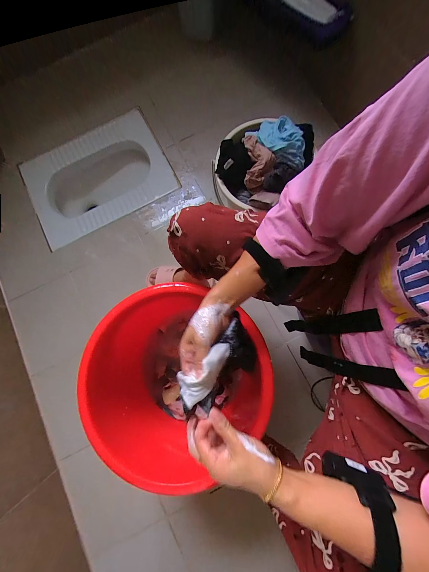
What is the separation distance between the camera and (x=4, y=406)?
676 millimetres

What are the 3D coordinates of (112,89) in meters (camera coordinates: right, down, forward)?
(-0.391, -0.748, 0.866)

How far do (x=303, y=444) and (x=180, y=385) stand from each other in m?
0.595

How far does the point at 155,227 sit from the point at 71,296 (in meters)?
0.395

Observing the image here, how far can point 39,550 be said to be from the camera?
59.8 cm

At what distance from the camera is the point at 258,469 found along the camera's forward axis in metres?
0.270

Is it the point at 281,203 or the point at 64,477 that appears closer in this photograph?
the point at 281,203

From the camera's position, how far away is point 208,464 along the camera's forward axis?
0.285 m

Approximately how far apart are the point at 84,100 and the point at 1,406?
1.160 meters

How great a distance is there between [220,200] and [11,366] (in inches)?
34.94

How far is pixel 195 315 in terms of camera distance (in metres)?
0.342

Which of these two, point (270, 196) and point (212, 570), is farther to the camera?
point (212, 570)

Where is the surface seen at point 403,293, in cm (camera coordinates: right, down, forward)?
(19.0, 0.8, 22.8)

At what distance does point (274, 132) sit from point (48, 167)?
2.941ft

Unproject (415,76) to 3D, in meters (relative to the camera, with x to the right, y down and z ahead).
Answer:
(0.146, -0.153, 0.165)

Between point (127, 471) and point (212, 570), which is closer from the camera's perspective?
point (127, 471)

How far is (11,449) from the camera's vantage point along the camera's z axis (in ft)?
2.064

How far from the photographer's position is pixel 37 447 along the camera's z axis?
2.315ft

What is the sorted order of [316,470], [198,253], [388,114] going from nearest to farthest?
[388,114]
[198,253]
[316,470]

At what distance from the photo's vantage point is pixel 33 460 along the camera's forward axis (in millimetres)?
675

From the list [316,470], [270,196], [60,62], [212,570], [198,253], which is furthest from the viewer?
[60,62]

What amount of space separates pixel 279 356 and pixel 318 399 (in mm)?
162

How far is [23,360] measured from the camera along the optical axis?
79.2 centimetres
